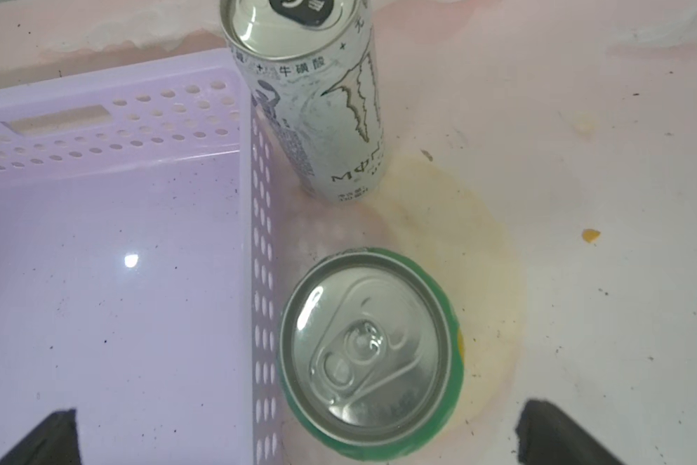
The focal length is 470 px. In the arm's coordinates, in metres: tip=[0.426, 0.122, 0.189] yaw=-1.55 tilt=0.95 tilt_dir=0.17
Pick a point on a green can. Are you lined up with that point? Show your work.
Green can: pixel (370, 337)
Spot straight below the gripper: (336, 428)
Gap right in the image ~ 0.012 m
Gap up in the image ~ 0.025 m
Image right, in the arm's axes = (cos(yaw), sin(yaw)) = (cos(-1.55), sin(-1.55)) = (0.021, -1.000)
Image up, in the arm's axes = (-sin(yaw), cos(yaw)) = (1.000, 0.021)
Move = gap right * image right + gap up * image up = 0.012 * (0.021, -1.000) + 0.025 * (1.000, 0.021) = (0.025, -0.011) m
Target = tip + move = (0.426, 0.122) + (0.025, -0.011) = (0.451, 0.111) m
Distance to move = sqrt(0.025**2 + (-0.011)**2) = 0.027 m
Lined up (within 0.02 m)? 0.027 >= 0.02, so no
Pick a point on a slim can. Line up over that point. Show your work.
Slim can: pixel (295, 15)
Spot straight below the gripper: (336, 428)
Gap right in the image ~ -0.006 m
Gap up in the image ~ 0.122 m
Image right, in the arm's axes = (cos(yaw), sin(yaw)) = (cos(-1.55), sin(-1.55)) = (0.021, -1.000)
Image up, in the arm's axes = (-sin(yaw), cos(yaw)) = (1.000, 0.021)
Move = gap right * image right + gap up * image up = -0.006 * (0.021, -1.000) + 0.122 * (1.000, 0.021) = (0.122, 0.009) m
Target = tip + move = (0.426, 0.122) + (0.122, 0.009) = (0.548, 0.131) m
Distance to move = sqrt(0.122**2 + 0.009**2) = 0.122 m
Lined up before moving (within 0.02 m)? 0.122 >= 0.02, so no
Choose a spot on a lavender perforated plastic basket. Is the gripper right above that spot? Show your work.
Lavender perforated plastic basket: pixel (38, 267)
Spot straight below the gripper: (336, 428)
Gap right in the image ~ -0.214 m
Gap up in the image ~ 0.085 m
Image right, in the arm's axes = (cos(yaw), sin(yaw)) = (cos(-1.55), sin(-1.55)) = (0.021, -1.000)
Image up, in the arm's axes = (-sin(yaw), cos(yaw)) = (1.000, 0.021)
Move = gap right * image right + gap up * image up = -0.214 * (0.021, -1.000) + 0.085 * (1.000, 0.021) = (0.081, 0.216) m
Target = tip + move = (0.426, 0.122) + (0.081, 0.216) = (0.507, 0.338) m
Distance to move = sqrt(0.081**2 + 0.216**2) = 0.231 m
Lined up (within 0.02 m)? 0.231 >= 0.02, so no
